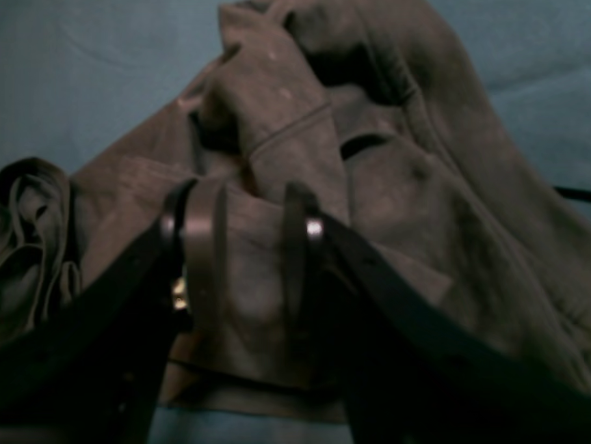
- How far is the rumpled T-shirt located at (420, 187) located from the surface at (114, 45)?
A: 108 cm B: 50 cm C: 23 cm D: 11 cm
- C
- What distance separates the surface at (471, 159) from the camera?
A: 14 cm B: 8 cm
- A
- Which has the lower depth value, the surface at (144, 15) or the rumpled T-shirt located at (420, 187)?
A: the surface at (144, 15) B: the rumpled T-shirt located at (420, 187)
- B
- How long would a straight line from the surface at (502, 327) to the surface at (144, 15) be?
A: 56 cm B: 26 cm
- B
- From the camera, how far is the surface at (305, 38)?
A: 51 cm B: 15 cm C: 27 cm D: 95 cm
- B
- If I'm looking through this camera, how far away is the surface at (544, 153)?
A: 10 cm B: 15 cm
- B
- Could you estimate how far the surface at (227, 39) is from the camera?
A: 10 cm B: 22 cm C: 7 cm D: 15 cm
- D
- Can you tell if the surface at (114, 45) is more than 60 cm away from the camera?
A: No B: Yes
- A
